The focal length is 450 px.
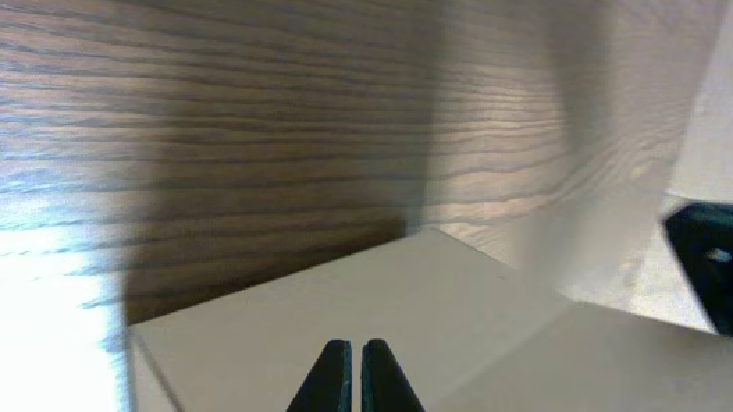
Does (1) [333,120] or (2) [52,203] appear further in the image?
(1) [333,120]

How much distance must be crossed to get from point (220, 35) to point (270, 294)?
11.4 centimetres

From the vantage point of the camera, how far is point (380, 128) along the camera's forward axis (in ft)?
0.822

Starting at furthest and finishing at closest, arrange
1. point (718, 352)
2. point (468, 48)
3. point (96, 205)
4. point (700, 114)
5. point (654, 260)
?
1. point (654, 260)
2. point (700, 114)
3. point (468, 48)
4. point (718, 352)
5. point (96, 205)

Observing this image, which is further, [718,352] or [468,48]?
[468,48]

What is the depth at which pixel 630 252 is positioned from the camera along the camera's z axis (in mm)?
757

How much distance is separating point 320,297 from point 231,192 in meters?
0.064

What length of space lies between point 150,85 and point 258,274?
0.335 feet

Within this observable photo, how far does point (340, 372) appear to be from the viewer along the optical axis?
77 millimetres

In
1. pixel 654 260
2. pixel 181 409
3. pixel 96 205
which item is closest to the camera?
pixel 181 409

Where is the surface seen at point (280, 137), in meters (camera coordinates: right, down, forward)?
(-0.040, -0.032, 0.206)

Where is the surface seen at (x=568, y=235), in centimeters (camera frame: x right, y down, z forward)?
(22.9, 3.4, 52.0)

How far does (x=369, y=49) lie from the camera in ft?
0.744

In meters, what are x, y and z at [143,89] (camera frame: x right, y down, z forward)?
(-0.080, -0.042, 0.159)

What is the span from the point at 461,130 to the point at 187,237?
193 mm

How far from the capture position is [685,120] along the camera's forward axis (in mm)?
728

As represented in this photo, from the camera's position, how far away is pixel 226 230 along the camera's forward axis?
0.660ft

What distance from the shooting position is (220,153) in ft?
0.614

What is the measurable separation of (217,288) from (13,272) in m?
0.080

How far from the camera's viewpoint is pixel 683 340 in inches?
7.85

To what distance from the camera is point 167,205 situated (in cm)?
17.8

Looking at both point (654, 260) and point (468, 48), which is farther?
point (654, 260)

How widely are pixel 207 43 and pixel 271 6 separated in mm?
32
